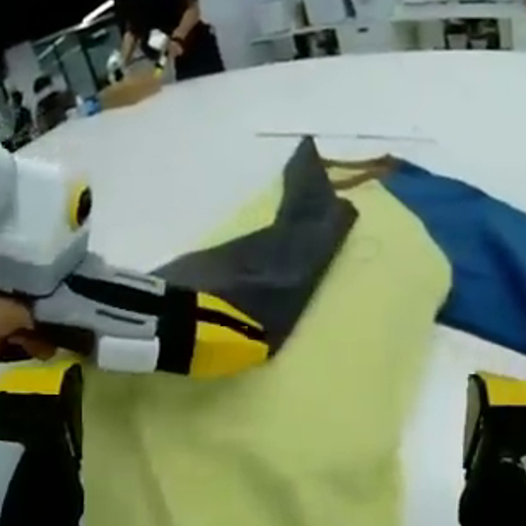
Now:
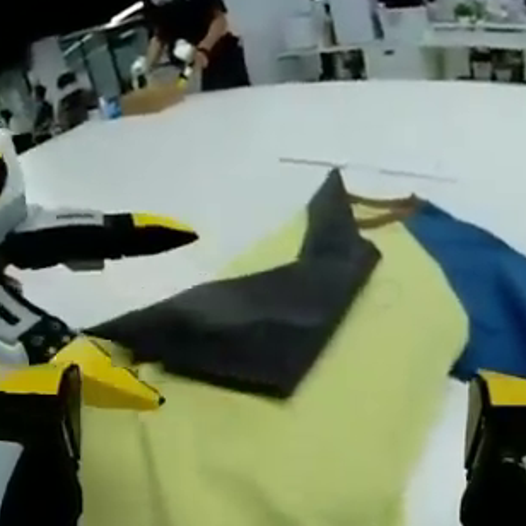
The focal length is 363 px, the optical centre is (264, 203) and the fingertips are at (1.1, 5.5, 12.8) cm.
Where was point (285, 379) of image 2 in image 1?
[269, 339]
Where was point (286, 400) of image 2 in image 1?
[271, 359]
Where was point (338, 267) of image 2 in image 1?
[316, 228]
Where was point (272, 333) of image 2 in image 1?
[253, 296]
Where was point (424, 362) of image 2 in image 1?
[409, 312]
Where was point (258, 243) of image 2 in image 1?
[235, 212]
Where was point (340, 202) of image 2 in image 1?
[315, 167]
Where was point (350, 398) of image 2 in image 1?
[336, 352]
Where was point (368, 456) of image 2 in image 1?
[358, 411]
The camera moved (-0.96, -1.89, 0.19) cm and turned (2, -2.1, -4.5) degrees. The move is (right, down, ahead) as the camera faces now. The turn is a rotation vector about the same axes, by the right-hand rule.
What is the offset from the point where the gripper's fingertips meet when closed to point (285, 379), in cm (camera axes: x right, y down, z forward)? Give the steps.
In image 1: (269, 339)
Lens distortion: too large to triangulate
Estimated depth ≈ 21.0 cm
Right of the camera ≈ 1.3 cm
Down from the camera ≈ 11.1 cm
Offset = (right, down, depth) - fingertips = (1.3, 11.1, 21.0) - (1.1, 5.5, 12.8) = (0.2, 5.6, 8.2) cm
If I closed now, would that point be between the fingertips? no
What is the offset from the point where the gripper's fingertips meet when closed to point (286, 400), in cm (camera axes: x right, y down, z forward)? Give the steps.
In image 1: (271, 359)
Lens distortion: too large to triangulate
Estimated depth ≈ 19.6 cm
Right of the camera ≈ 1.3 cm
Down from the camera ≈ 11.9 cm
Offset = (right, down, depth) - fingertips = (1.3, 11.9, 19.6) - (1.1, 5.5, 12.8) = (0.2, 6.4, 6.8) cm
If I closed now, would that point be between the fingertips? no
